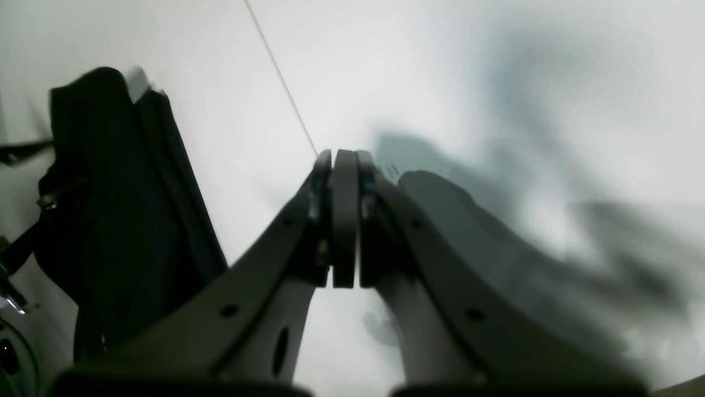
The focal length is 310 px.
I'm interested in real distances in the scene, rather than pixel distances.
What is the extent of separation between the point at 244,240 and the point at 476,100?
0.621ft

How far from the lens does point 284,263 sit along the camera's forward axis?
2.76 inches

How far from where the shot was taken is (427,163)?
0.171m

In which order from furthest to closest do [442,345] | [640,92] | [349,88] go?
[349,88] → [640,92] → [442,345]

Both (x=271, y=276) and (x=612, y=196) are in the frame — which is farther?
(x=612, y=196)

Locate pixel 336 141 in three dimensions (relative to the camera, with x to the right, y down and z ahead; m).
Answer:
(-0.010, -0.035, 0.193)

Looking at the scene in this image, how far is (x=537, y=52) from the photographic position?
0.141 m

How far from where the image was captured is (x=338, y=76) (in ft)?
0.612

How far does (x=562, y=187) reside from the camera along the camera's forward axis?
146 mm

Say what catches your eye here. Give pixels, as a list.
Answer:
- T-shirt (116, 195)

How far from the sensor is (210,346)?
0.050 m

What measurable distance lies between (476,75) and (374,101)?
0.055 meters

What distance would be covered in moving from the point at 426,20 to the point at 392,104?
44 millimetres

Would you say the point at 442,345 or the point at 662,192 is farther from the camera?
the point at 662,192

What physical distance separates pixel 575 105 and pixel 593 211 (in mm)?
49

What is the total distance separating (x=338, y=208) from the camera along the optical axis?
9.0cm

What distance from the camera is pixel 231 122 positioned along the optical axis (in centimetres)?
23.2

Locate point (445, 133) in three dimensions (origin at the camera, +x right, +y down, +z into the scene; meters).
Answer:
(0.049, -0.034, 0.165)
